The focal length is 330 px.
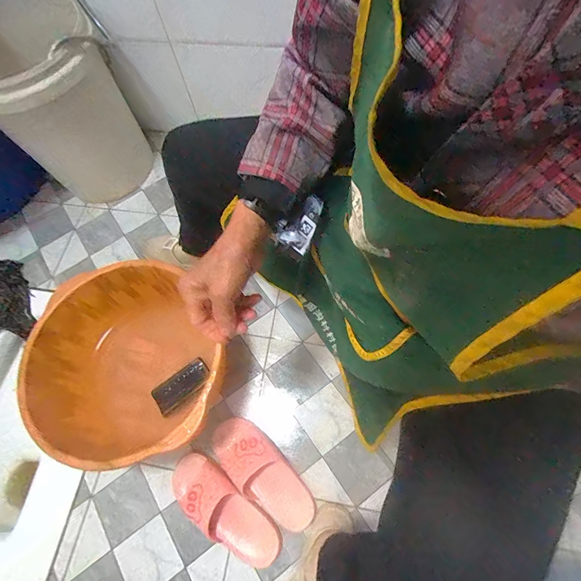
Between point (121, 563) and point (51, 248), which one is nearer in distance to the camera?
point (121, 563)

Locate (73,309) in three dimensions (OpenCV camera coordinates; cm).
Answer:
(-43.4, 3.8, 66.5)

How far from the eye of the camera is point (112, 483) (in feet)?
2.207

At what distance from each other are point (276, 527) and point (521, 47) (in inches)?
28.60

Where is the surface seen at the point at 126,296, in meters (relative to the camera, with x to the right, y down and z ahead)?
(-0.358, 0.012, 0.726)

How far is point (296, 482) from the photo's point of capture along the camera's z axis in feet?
2.124

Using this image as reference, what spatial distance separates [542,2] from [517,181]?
0.247 feet

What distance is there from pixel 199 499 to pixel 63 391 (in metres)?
0.332

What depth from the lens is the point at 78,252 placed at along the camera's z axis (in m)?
0.872

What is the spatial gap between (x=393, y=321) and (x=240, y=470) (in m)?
0.454

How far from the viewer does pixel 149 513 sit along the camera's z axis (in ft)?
2.138

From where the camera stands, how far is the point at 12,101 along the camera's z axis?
0.603 metres

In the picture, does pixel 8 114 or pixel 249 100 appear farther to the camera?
pixel 249 100

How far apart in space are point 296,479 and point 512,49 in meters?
0.703

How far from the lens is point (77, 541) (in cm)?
64.1

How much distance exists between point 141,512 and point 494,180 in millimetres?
796

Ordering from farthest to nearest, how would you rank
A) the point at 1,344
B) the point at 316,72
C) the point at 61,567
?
the point at 1,344 → the point at 61,567 → the point at 316,72

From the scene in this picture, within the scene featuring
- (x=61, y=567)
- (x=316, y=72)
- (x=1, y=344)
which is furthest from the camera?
(x=1, y=344)

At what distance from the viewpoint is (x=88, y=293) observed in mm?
669

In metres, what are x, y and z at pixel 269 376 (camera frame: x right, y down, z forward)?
(-0.047, 0.190, 0.739)

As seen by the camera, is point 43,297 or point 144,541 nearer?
point 144,541

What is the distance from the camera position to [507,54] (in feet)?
0.399

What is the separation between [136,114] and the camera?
37.33 inches
